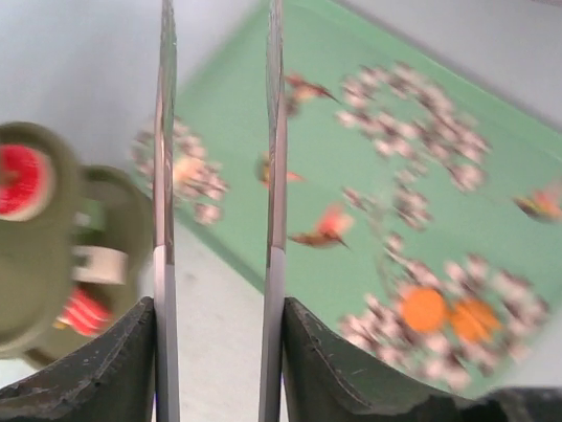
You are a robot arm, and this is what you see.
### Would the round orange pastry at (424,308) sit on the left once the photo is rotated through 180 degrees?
yes

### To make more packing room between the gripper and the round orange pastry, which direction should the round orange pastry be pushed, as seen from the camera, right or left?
right

